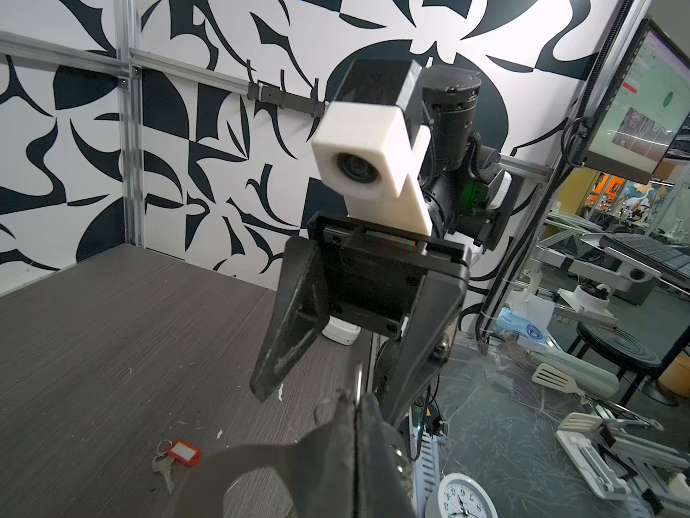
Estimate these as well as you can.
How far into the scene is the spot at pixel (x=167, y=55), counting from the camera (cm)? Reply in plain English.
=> Seen from the camera, the spot at pixel (x=167, y=55) lies at a depth of 68.7 cm.
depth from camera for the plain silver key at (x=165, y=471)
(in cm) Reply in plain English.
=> The plain silver key at (x=165, y=471) lies at roughly 38.9 cm from the camera.
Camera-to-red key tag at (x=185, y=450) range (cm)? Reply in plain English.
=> The red key tag at (x=185, y=450) sits 41.2 cm from the camera.
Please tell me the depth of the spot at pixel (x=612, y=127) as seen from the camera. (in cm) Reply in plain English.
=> The spot at pixel (x=612, y=127) is at a depth of 48.7 cm.
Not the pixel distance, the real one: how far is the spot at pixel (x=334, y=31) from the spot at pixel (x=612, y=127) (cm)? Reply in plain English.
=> Between the spot at pixel (x=334, y=31) and the spot at pixel (x=612, y=127), the distance is 56.7 cm.
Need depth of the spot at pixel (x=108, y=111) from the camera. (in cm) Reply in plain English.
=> From the lens, the spot at pixel (x=108, y=111) is about 69.9 cm away.
